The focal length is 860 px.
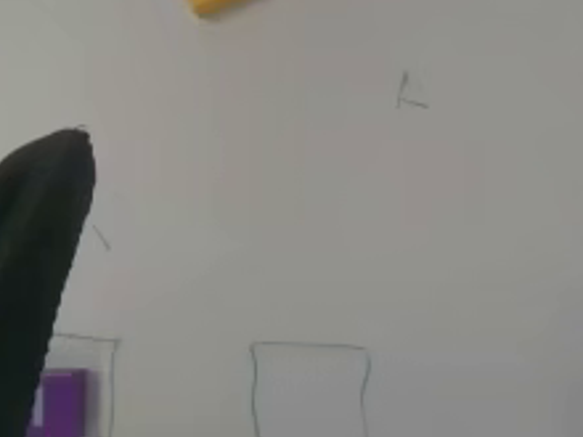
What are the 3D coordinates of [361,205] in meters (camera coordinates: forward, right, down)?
(0.370, 0.031, -0.006)

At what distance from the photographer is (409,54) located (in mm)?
372

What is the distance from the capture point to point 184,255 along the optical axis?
14.87 inches

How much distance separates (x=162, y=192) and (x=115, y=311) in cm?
5.6

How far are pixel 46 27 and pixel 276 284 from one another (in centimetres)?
15.6

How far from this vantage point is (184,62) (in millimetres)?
384

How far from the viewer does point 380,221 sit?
36.8 cm

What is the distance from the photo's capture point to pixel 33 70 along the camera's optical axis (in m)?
0.392

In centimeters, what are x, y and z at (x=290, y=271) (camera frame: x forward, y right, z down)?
(37.2, 0.0, 2.3)

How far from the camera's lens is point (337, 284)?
0.369m

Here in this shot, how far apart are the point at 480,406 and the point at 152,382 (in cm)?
14.0

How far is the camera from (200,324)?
375mm

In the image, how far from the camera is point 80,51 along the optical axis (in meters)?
0.390

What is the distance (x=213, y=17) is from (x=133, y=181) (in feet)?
0.265

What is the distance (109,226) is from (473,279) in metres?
0.159

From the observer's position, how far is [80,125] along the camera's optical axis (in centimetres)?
38.7

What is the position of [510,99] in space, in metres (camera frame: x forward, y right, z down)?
(0.365, 0.094, -0.051)

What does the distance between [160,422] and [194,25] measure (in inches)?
6.86
